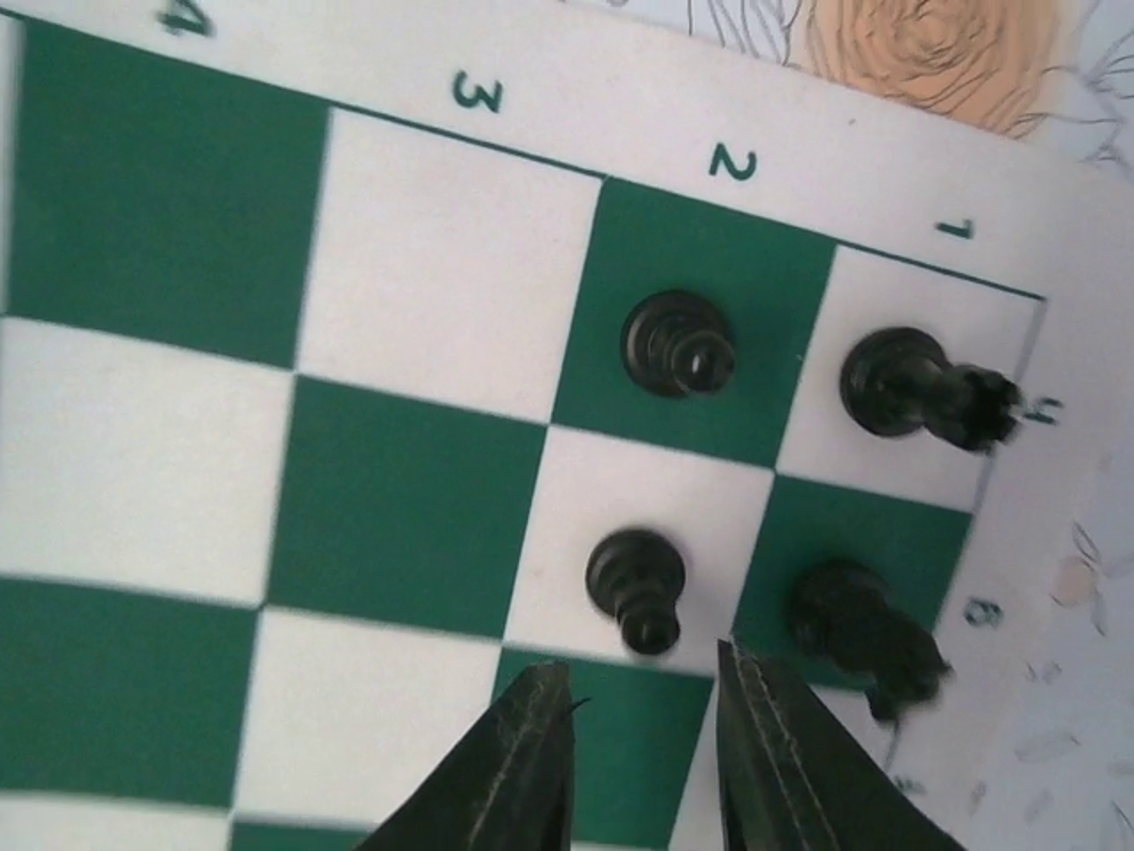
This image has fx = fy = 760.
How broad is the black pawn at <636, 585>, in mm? 15 mm
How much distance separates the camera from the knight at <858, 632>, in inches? 4.4 in
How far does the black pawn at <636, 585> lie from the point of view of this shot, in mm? 117 mm
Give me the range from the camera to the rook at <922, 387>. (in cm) 10.8 cm
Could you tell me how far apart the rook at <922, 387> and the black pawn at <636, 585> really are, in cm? 5.1 cm
